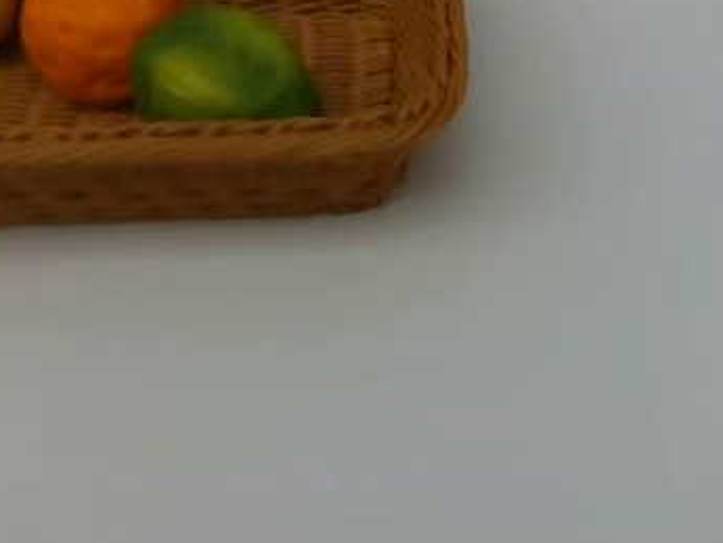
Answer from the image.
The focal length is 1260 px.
camera-to-tan basket at (130, 170) distance ... 50.8 cm
closer: the surface at (325, 391) or the tangerine at (91, 15) ... the surface at (325, 391)
measured depth of the surface at (311, 158) ... 49.0 cm
farther of the surface at (677, 126) and the surface at (118, 451) ... the surface at (677, 126)
camera-nearest of the surface at (371, 107) and the surface at (183, 529) ... the surface at (183, 529)
line length the tan basket at (130, 170) to the tangerine at (91, 15) ... 9.2 cm
the surface at (610, 462) depth (from camera) ... 44.7 cm
